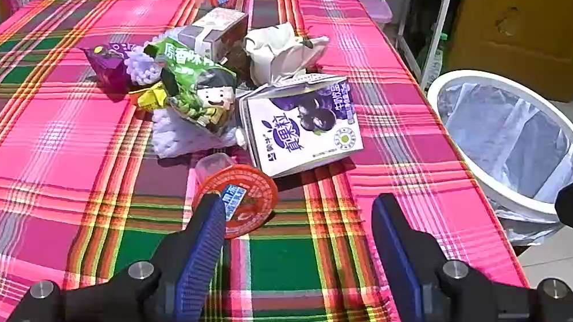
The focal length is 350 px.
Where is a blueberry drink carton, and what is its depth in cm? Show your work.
Location: (299, 129)
Opposite edges: (243, 137), (355, 107)
Span in pixels = √((355 - 243)² + (137 - 107)²) = 116 px
Real span ≈ 7.3 cm
Depth = focal length × real span / span in pixels = 350 × 7.3 / 116 = 22.0 cm
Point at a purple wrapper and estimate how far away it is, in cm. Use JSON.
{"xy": [107, 63], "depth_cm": 26.4}
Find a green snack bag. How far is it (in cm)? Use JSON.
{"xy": [190, 81], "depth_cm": 21.1}
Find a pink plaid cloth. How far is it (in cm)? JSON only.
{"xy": [18, 155], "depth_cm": 21.2}
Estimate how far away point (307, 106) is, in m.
0.218
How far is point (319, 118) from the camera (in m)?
0.220
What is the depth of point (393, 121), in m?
0.297
